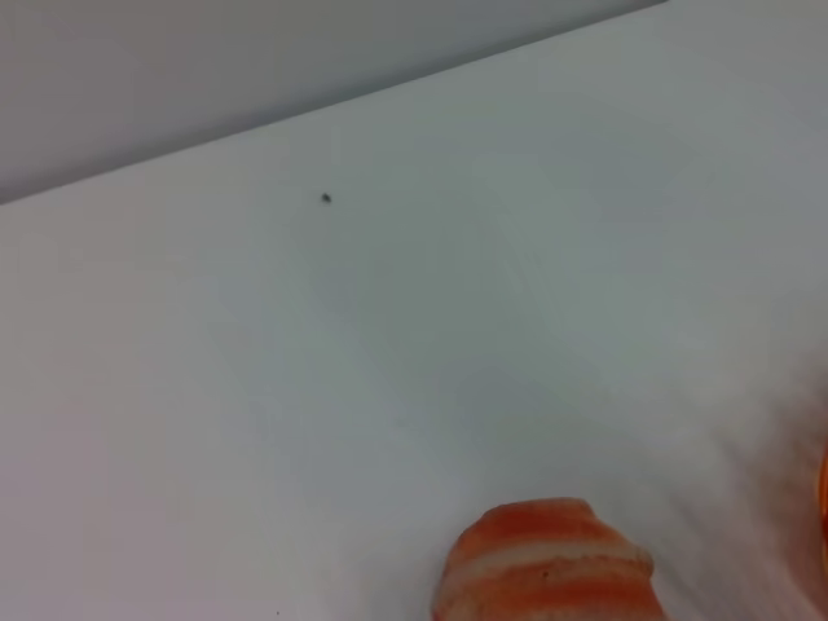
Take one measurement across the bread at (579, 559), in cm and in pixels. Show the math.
Real span ~ 5.6 cm
Endpoints: (446, 559), (651, 559)
Apparent span = 651 - 446 = 205 px
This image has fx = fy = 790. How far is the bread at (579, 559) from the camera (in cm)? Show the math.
Distance = focal length * real span / apparent span = 790 * 5.6 / 205 = 21.6 cm
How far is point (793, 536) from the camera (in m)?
0.26
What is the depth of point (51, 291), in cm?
29.5
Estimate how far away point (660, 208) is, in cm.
36.1
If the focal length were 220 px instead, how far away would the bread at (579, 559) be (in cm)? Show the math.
Distance = focal length * real span / apparent span = 220 * 5.6 / 205 = 6.0 cm
